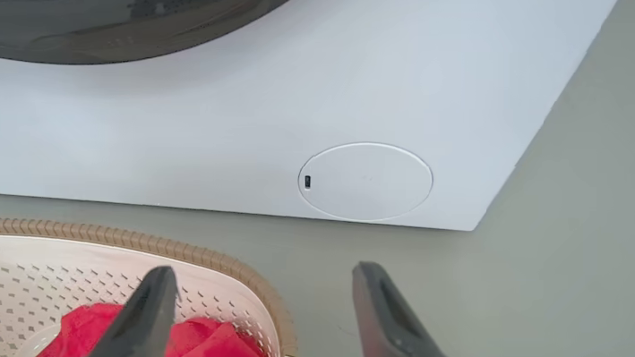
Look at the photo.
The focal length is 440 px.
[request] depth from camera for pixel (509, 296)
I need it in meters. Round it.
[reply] 0.41
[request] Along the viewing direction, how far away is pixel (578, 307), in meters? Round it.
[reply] 0.40
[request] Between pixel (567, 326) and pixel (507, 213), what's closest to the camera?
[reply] pixel (567, 326)
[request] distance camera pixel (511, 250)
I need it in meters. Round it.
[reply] 0.43
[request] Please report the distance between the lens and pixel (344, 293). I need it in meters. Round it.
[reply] 0.40
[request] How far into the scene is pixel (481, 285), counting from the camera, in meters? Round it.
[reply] 0.41
